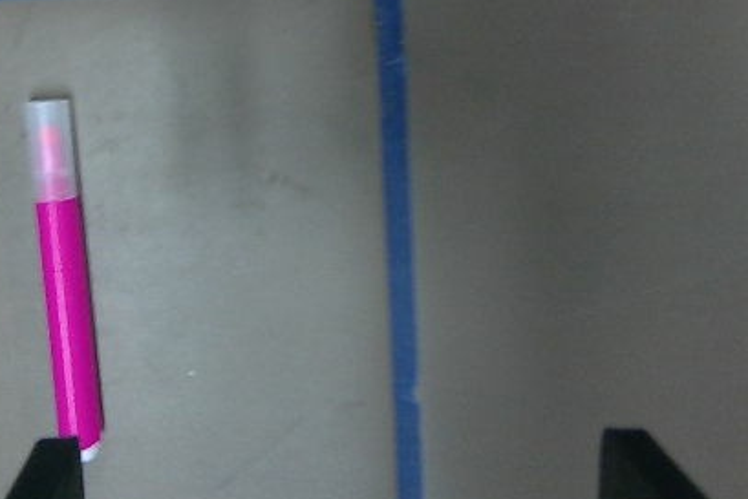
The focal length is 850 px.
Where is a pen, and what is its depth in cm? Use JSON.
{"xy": [48, 117], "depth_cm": 30.0}
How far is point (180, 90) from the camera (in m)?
0.302
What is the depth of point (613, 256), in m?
0.311
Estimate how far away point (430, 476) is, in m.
0.323
